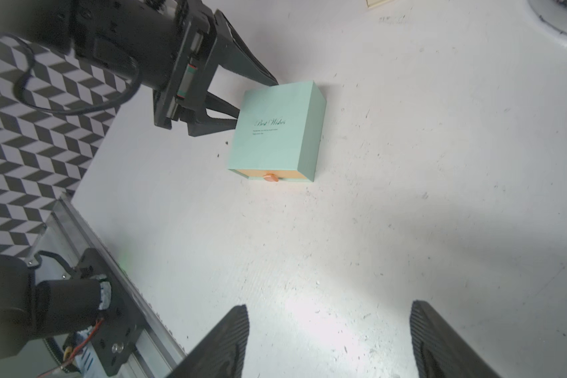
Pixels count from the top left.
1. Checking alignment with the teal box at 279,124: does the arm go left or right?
Should be left.
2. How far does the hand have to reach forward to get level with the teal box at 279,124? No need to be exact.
Around 170 mm to go.
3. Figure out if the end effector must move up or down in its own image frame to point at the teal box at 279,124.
Up, in the camera frame.
